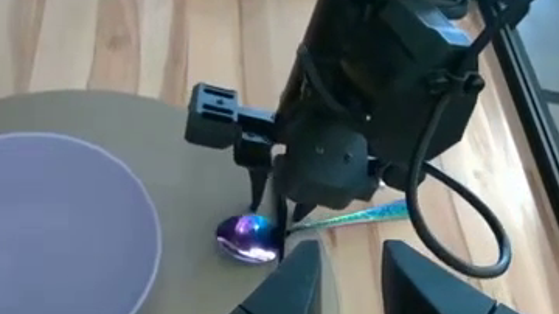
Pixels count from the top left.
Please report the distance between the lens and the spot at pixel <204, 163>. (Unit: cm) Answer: 44.8
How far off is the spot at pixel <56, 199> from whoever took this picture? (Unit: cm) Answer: 36.9
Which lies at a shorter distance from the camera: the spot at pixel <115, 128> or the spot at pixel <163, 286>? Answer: spot at pixel <163, 286>
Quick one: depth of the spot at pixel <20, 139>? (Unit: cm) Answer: 34.1
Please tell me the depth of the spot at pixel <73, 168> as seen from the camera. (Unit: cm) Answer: 35.9
